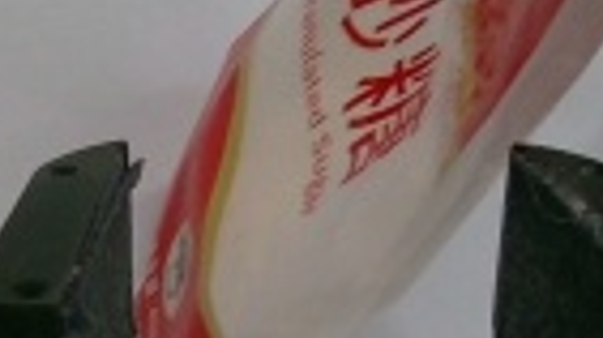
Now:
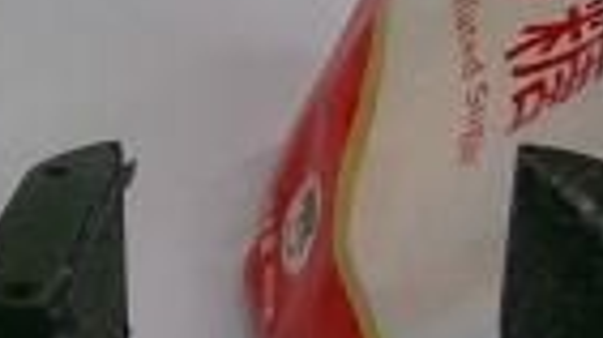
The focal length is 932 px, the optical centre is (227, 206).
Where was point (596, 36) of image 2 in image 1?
[417, 90]
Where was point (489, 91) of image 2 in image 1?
[330, 142]
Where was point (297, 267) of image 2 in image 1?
[173, 310]
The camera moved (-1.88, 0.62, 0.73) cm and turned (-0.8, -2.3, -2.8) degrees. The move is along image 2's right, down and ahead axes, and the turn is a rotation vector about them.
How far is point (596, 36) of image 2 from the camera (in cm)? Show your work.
In image 1: (417, 90)
Lens distortion: small
With the camera's turn undone = (417, 90) rotated by (0.8, 2.3, 2.8) degrees = (463, 86)
Shift in x = 463 - 596 = -133 px
Pixels from centre = 463 - 227 = 236 px
Depth = (focal length * move right - pixels from centre * move ahead) / shift = (932 * (-1.88) - 236 * 0.73) / (-133) = (-1752.16 - 172.28) / (-133) = -1924.44 / (-133) = 14.5 cm
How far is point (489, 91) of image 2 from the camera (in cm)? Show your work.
In image 1: (330, 142)
Lens distortion: small
With the camera's turn undone = (330, 142) rotated by (0.8, 2.3, 2.8) degrees = (372, 135)
Shift in x = 372 - 489 = -117 px
Pixels from centre = 372 - 227 = 145 px
Depth = (focal length * move right - pixels from centre * move ahead) / shift = (932 * (-1.88) - 145 * 0.73) / (-117) = (-1752.16 - 105.85) / (-117) = -1858.01 / (-117) = 15.9 cm
